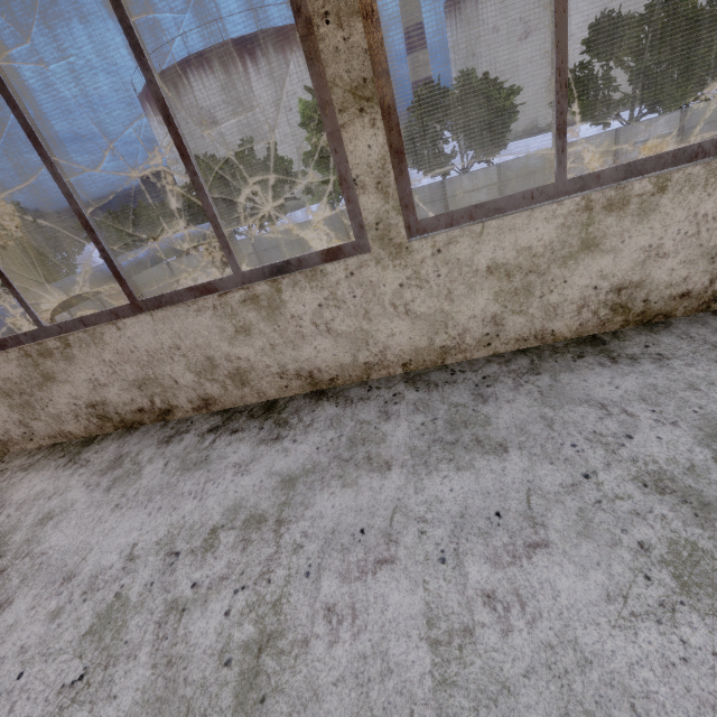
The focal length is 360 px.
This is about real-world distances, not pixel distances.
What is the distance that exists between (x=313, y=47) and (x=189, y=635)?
238 cm

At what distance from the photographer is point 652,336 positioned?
1959 millimetres

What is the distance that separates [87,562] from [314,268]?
71.6 inches

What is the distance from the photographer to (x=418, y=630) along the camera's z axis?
1087 mm

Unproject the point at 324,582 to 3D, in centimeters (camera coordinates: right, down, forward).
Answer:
(-12, 81, 129)

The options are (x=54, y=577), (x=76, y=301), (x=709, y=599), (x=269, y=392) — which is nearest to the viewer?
(x=709, y=599)

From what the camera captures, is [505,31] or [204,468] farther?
[505,31]

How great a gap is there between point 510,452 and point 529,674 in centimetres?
78

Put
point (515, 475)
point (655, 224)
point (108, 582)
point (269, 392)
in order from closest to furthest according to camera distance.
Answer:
1. point (515, 475)
2. point (108, 582)
3. point (655, 224)
4. point (269, 392)

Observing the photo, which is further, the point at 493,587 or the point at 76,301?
the point at 76,301

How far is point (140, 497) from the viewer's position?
1.98m

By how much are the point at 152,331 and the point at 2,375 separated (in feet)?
4.16

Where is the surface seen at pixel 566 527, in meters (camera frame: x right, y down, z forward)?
(0.71, 0.58, 1.23)

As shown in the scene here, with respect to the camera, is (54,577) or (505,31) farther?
(505,31)

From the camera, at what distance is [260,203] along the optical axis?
23.1 m

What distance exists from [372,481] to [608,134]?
2388 centimetres

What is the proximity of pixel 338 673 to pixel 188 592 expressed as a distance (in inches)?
27.8

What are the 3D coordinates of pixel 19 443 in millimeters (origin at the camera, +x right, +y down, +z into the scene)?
(-2714, 677, 2871)

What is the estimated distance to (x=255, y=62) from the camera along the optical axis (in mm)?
67875

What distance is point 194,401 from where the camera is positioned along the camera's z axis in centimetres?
256

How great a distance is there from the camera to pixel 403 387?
7.21ft

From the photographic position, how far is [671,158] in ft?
5.54

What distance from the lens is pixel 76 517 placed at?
1.99 metres
